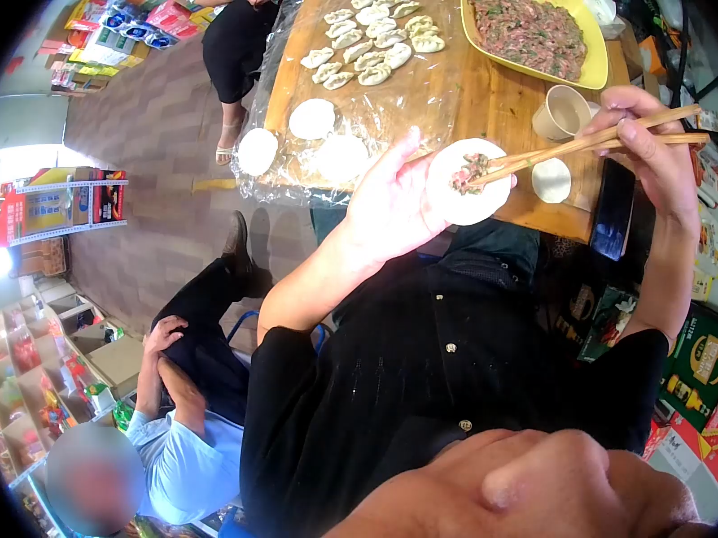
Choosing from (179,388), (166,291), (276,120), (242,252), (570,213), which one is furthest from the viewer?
(166,291)

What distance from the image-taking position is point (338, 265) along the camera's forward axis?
0.897ft

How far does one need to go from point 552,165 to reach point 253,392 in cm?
51.9

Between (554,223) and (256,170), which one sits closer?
(554,223)

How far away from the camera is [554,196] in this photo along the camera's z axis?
329 millimetres

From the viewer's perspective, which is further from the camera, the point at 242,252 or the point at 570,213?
the point at 242,252

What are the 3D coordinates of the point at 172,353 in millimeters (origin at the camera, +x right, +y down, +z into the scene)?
(-557, 246, 656)

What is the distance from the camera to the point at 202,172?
1.234 metres

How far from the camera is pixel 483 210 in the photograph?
21.8 centimetres

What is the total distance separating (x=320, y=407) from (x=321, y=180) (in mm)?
328

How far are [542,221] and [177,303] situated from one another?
0.996 meters

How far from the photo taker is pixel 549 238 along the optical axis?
0.819m

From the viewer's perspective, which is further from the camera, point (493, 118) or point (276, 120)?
point (276, 120)

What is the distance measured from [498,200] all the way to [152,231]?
1827 mm

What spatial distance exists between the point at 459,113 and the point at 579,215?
250 mm

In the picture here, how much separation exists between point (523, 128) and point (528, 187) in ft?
0.314

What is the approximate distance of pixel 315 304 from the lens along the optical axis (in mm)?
325

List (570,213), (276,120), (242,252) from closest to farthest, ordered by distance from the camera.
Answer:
(570,213) < (276,120) < (242,252)

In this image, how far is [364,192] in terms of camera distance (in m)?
0.226

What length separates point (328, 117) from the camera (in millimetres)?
382

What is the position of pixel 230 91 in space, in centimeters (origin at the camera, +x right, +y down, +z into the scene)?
(-40.4, -54.9, 65.4)

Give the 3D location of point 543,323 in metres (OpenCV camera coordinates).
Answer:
(0.764, 0.223, 0.941)

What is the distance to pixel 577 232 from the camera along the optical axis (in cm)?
33.6
